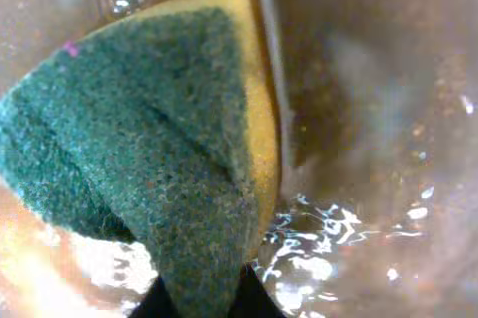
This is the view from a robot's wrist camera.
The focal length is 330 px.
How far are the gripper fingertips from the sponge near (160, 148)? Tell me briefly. The sponge near (160, 148) is 37 mm away.
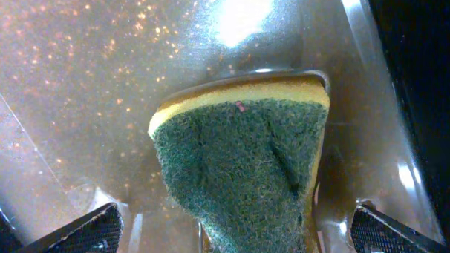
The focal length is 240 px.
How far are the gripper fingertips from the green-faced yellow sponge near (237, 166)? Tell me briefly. The green-faced yellow sponge near (237, 166) is 31 mm away.
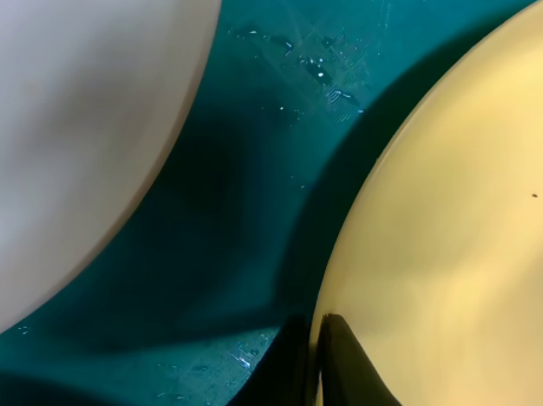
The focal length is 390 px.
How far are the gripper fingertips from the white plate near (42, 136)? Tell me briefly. The white plate near (42, 136) is 75 mm away.
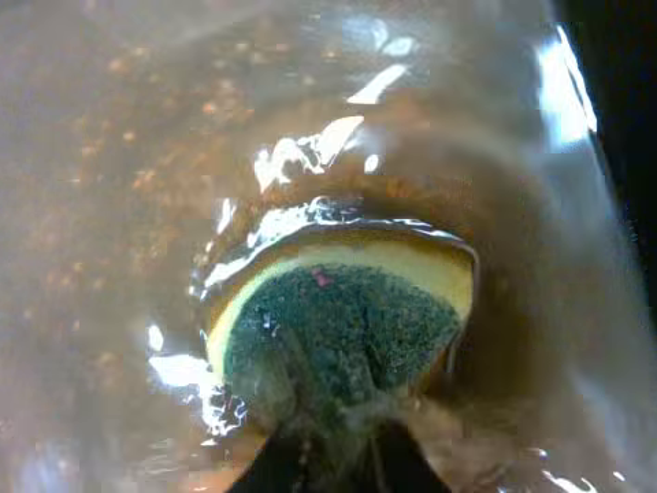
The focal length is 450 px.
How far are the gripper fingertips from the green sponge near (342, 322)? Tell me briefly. The green sponge near (342, 322) is 19 mm away.
